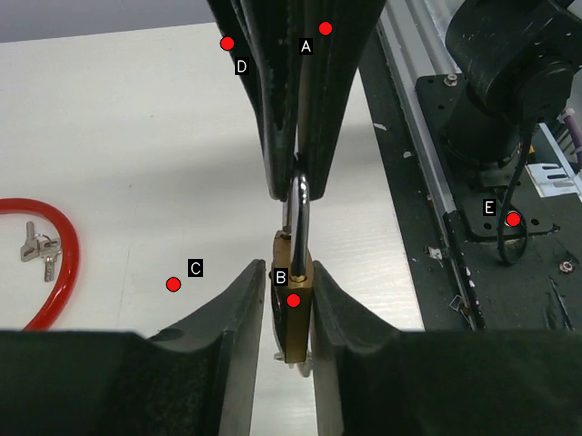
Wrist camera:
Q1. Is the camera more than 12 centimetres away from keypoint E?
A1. yes

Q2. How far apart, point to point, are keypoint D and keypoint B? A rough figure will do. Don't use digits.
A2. eight centimetres

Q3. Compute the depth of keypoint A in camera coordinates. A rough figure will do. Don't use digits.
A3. seven centimetres

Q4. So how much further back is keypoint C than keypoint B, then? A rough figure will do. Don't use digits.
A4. eighteen centimetres

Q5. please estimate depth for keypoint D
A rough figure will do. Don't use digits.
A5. eleven centimetres

